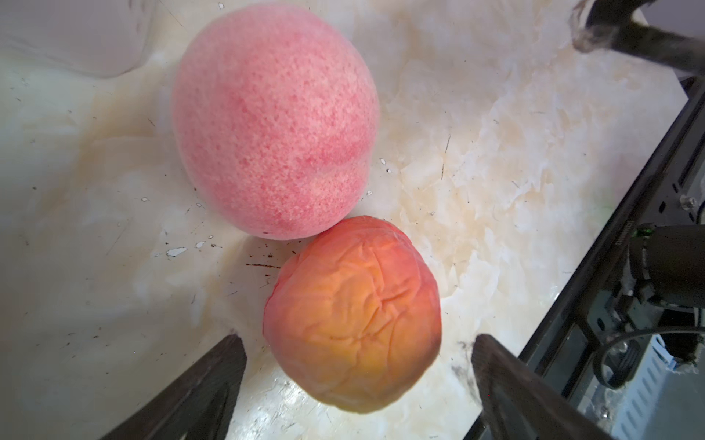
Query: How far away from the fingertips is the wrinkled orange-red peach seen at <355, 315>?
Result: 0.9 in.
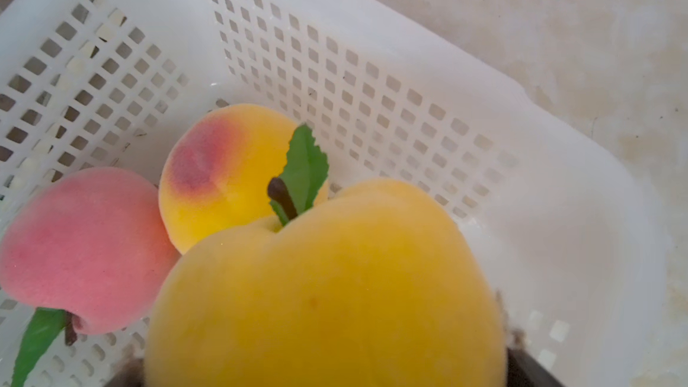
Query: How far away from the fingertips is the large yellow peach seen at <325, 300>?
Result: 1.2 in.
